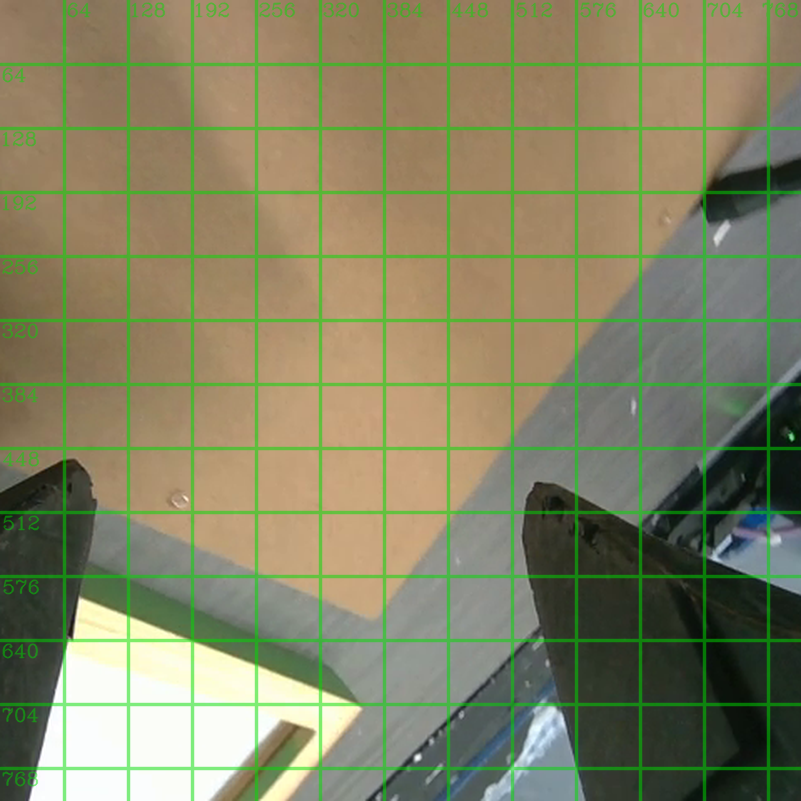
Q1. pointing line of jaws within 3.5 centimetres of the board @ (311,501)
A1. no

